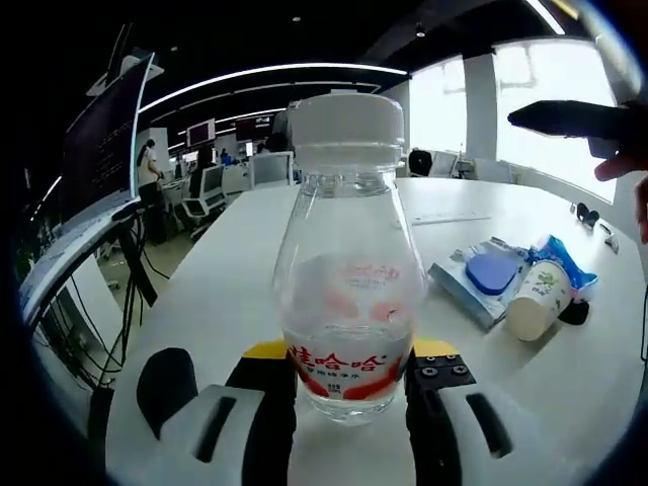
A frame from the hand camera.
(1) If I drew a straight line from the surface at (237, 156) to the surface at (287, 165), how long would it be? Round it. Tell me briefly.
Solution: Somewhere around 3.16 m.
(2) Is the surface at (237, 156) more in the foreground than the surface at (436, 181)? Write 1 for yes and 0 for no.
Solution: 0
(3) The surface at (235, 313) further away than the surface at (287, 165)? Write 1 for yes and 0 for no.
Solution: 0
(4) distance from the surface at (235, 313) to the surface at (226, 172)? Round it. Answer in a sentence.
Solution: It's about 4.66 m.
